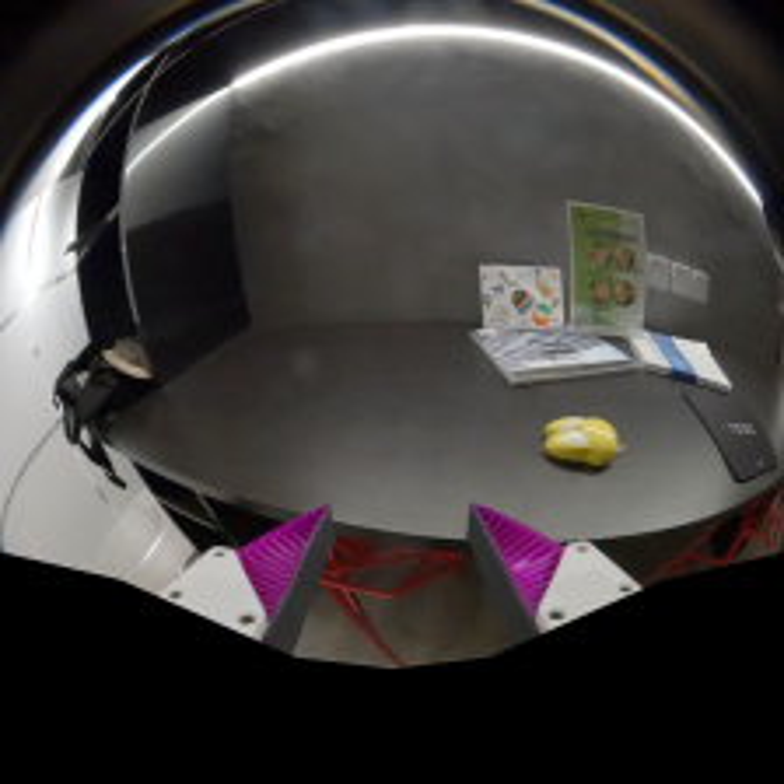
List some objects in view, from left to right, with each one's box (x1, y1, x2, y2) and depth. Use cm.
white illustrated card: [480, 266, 564, 329]; 65.2 cm
yellow toy: [546, 416, 623, 466]; 29.5 cm
green menu sign: [567, 203, 648, 332]; 49.9 cm

